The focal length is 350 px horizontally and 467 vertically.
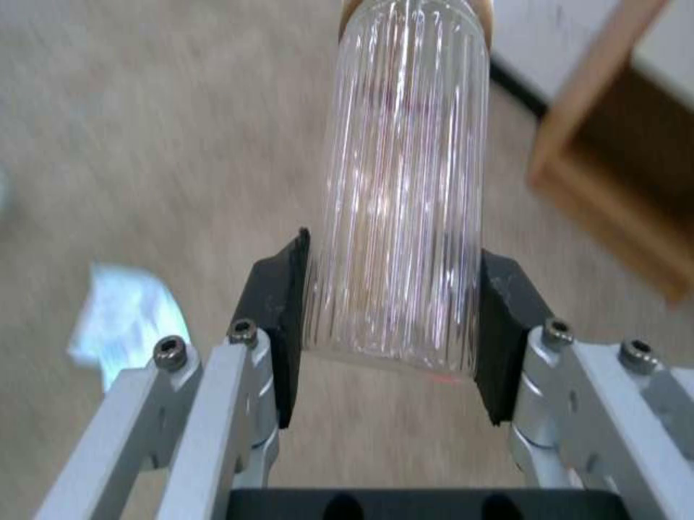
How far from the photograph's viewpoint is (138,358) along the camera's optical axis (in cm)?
43.9

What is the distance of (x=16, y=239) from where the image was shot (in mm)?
473

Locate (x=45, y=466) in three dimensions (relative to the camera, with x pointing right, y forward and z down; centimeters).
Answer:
(-32.4, 37.0, 16.4)

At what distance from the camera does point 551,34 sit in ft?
2.29

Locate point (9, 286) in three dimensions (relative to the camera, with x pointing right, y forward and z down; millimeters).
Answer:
(-441, 449, 24)

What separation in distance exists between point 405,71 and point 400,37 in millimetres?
11

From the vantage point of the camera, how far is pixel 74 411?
402 millimetres

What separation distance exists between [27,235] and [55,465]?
0.819 ft

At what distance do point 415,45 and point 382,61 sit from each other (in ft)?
0.04

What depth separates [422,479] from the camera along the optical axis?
46.8cm

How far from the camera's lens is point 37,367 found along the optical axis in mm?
413

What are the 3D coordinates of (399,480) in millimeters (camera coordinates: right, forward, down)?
(66, 464, 218)

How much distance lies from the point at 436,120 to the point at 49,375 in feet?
1.66

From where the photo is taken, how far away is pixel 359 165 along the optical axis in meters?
0.12

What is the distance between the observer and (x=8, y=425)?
0.38 m

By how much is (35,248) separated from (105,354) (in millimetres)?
160

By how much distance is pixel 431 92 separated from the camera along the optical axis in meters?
0.12

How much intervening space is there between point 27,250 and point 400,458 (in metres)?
0.55
